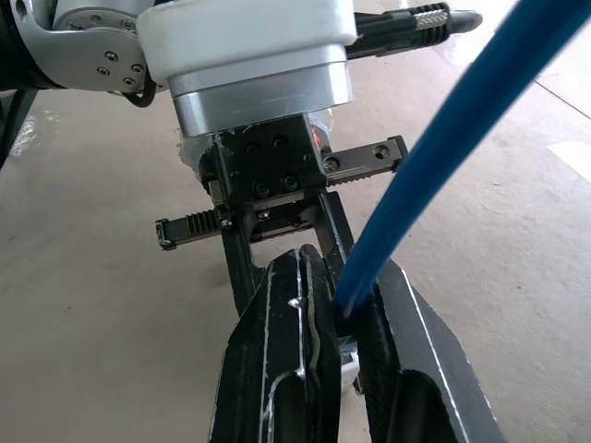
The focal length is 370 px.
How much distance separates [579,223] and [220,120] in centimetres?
18.4

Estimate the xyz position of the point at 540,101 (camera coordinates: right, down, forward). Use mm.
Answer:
(169, -81, 243)

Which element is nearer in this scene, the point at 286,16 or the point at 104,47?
the point at 286,16

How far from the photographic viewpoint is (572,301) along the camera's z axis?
0.153 meters

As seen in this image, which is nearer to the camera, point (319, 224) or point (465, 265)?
point (319, 224)

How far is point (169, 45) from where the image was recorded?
79 mm

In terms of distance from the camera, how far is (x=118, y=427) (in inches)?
5.37

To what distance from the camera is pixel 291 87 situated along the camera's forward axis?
0.277ft

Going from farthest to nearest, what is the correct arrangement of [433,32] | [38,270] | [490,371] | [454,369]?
1. [38,270]
2. [490,371]
3. [433,32]
4. [454,369]

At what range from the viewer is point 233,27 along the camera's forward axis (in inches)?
3.09

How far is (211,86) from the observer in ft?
0.271

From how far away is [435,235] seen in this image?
0.183 meters

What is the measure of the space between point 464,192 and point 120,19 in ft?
0.612

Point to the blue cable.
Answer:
(435, 157)

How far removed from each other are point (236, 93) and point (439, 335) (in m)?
0.066

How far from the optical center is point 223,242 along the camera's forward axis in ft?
0.444

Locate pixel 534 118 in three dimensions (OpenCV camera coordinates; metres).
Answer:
(0.157, -0.067, 0.233)
